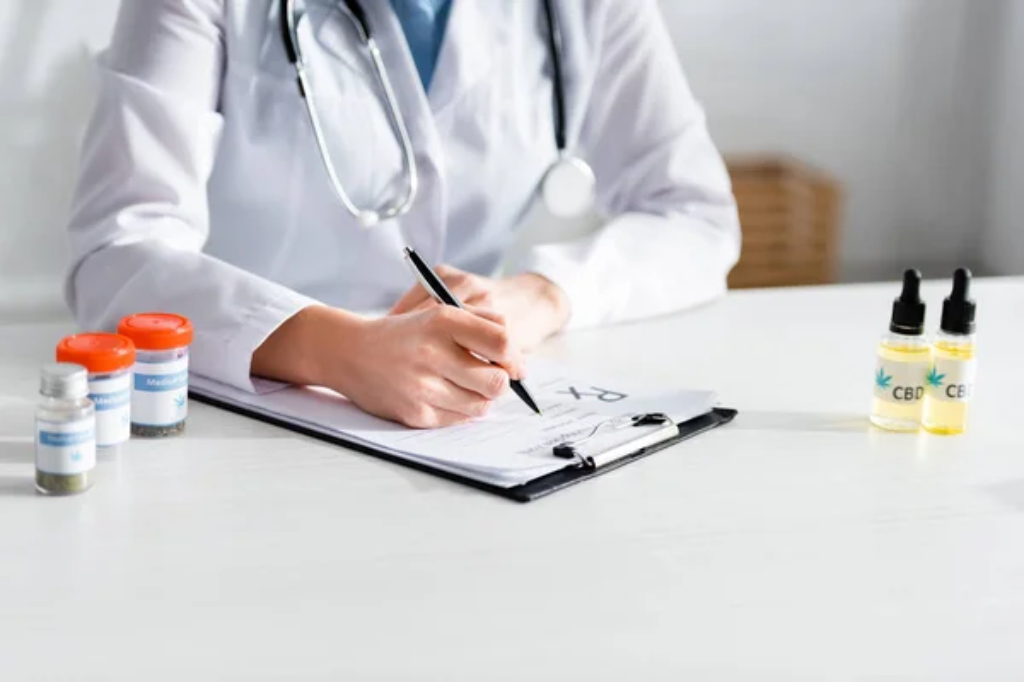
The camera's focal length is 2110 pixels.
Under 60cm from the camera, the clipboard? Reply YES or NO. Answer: NO
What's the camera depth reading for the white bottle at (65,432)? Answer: Close to 111cm.
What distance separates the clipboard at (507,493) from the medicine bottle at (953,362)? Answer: I get 29cm.
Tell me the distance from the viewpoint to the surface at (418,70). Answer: Approximately 154cm.
